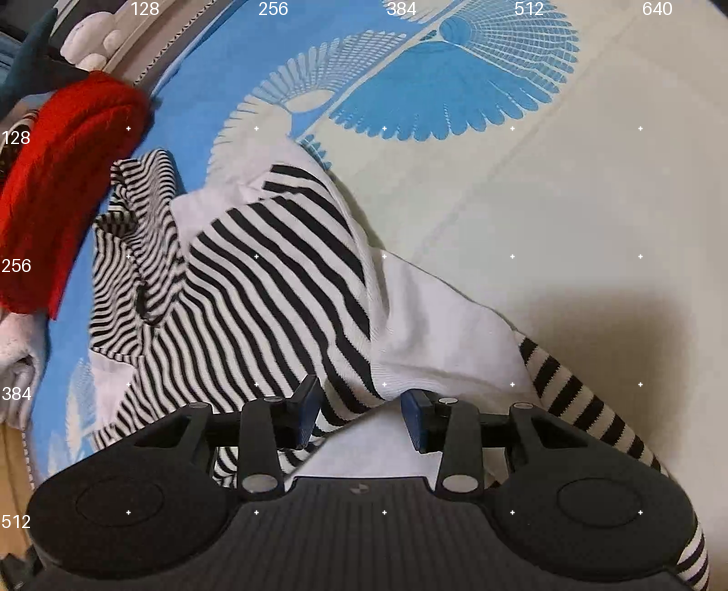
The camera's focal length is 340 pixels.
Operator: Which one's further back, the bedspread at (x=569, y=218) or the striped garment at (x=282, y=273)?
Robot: The striped garment
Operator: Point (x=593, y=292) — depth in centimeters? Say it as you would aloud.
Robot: Fifteen centimetres
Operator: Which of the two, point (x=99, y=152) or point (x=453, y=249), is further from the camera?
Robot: Point (x=99, y=152)
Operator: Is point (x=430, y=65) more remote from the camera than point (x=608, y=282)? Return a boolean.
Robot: True
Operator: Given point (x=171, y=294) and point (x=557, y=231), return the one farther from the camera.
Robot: Point (x=171, y=294)
